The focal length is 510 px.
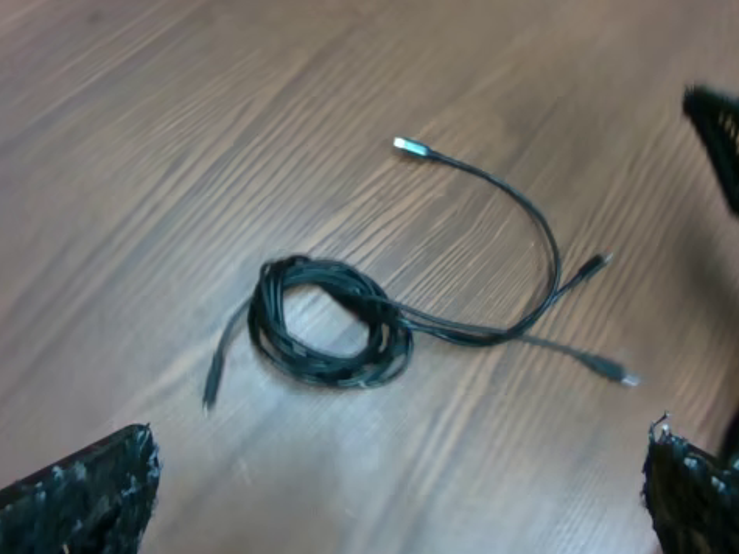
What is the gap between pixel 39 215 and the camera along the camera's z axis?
1.260 ft

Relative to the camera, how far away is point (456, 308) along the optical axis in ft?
1.325

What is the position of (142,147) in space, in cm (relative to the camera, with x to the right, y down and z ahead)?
(-17.8, -10.2, 41.1)

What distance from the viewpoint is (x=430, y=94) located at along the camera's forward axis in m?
0.465

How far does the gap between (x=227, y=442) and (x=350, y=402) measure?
0.288 feet

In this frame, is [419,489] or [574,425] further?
[574,425]

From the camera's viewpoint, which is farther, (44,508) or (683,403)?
(683,403)

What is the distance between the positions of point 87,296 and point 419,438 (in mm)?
257

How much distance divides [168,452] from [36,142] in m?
0.255

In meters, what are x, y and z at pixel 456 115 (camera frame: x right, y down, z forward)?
(0.081, -0.149, 0.462)

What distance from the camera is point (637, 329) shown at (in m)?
0.419

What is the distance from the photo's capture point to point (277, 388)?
36.7cm

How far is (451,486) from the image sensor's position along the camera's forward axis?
1.186 ft

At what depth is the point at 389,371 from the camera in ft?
1.249

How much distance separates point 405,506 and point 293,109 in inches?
12.99

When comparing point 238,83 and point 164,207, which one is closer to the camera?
point 164,207

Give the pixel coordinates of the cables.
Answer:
(322, 315)

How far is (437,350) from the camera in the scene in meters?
0.391
